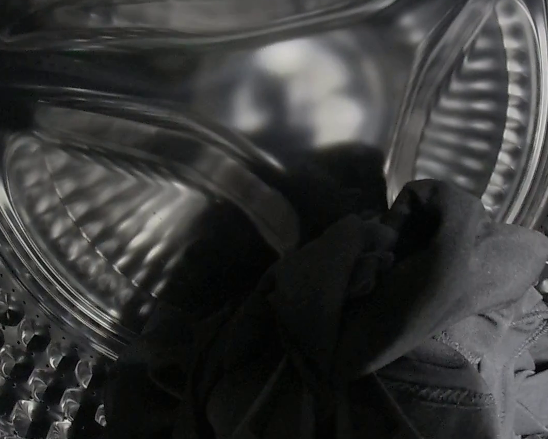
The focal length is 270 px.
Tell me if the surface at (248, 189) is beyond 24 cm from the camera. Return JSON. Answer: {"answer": false}
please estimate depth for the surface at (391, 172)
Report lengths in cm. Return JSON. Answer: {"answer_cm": 14.9}
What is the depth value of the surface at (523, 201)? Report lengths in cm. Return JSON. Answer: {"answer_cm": 18.4}
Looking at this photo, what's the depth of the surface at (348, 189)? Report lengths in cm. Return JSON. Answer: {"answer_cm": 14.7}
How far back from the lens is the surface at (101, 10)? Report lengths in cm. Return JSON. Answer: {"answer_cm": 11.3}
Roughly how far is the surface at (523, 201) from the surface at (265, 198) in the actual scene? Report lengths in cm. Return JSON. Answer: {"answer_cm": 23.8}
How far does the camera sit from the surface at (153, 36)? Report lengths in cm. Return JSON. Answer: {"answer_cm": 11.8}
